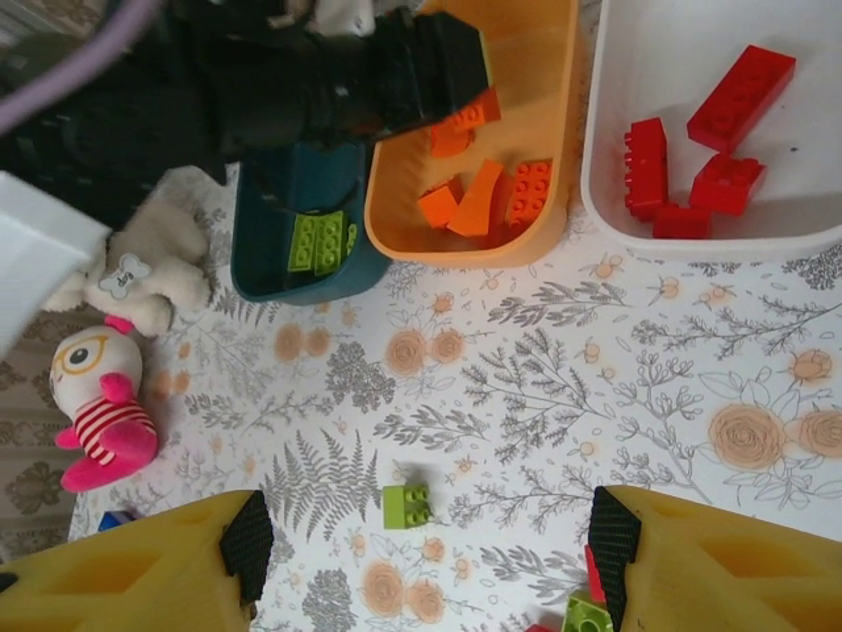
If the photo is trimmed a little at a time from the top, which of the green brick @ (404,500) or the red plastic brick @ (761,73) gets cut off first?
the red plastic brick
Hooking the red plastic brick @ (761,73) and towing it rightward across the picture would take it which way, away from the centre or toward the centre?
away from the centre
If you cut the picture in two and binned the half without the red plastic brick @ (761,73), which half, right or left, did you bin?
left
